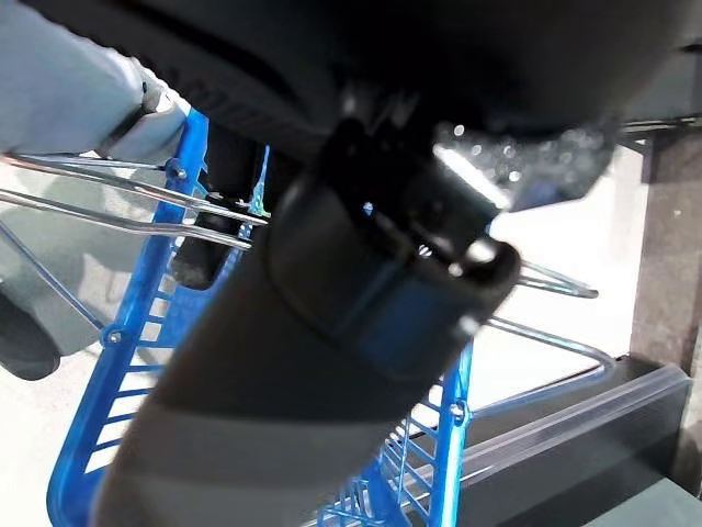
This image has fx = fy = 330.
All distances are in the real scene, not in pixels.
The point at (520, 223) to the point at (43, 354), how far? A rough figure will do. 80 centimeters
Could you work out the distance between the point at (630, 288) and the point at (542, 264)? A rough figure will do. 30 centimeters
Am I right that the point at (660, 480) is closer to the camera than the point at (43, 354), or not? no
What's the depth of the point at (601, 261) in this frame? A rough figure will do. 73 centimeters
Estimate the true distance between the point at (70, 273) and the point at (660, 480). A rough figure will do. 127 centimeters
